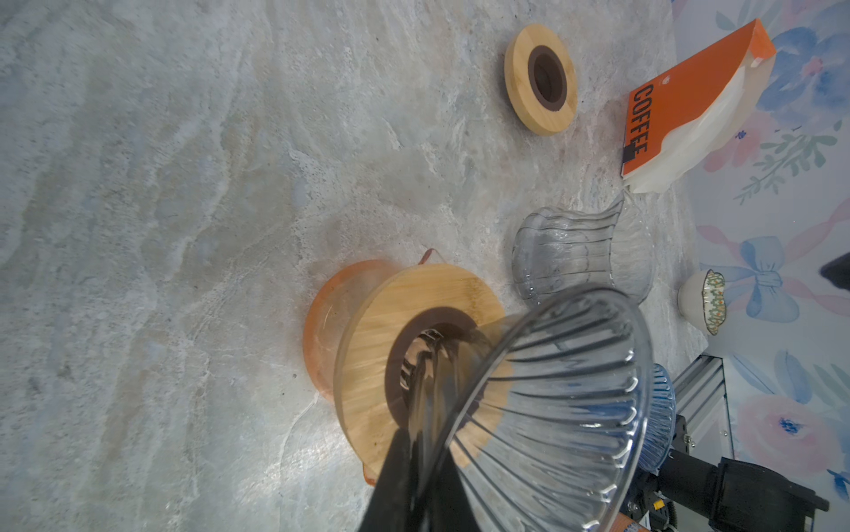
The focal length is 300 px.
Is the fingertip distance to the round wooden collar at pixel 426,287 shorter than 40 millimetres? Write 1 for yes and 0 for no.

0

